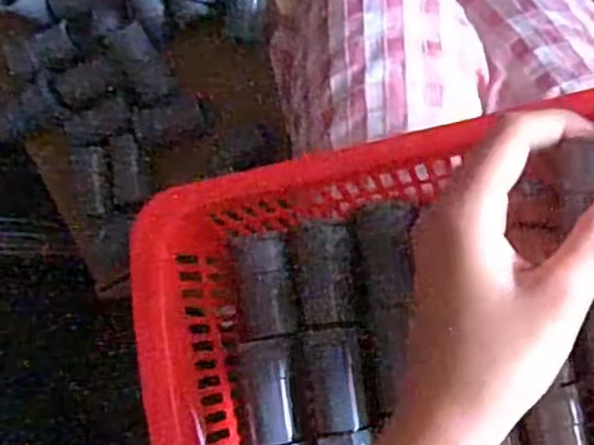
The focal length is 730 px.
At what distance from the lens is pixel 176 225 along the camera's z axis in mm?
352

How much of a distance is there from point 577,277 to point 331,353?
0.147 m

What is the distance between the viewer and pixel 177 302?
1.145 feet

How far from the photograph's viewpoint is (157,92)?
0.572 m

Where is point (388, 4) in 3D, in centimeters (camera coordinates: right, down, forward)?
(5.0, -11.4, 39.1)

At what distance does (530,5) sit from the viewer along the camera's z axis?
16.37 inches

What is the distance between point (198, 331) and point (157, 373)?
31 mm

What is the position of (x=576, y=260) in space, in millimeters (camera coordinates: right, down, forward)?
(98, 13, 243)

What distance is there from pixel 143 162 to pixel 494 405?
1.303 ft

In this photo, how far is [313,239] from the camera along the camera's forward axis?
0.364 m

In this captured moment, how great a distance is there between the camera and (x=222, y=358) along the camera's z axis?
0.359 m

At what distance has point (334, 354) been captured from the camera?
356mm

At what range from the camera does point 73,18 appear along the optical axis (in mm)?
590

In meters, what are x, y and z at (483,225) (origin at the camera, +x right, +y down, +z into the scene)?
(0.067, 0.001, 0.256)

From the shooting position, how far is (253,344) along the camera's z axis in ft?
1.199

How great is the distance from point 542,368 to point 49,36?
482mm
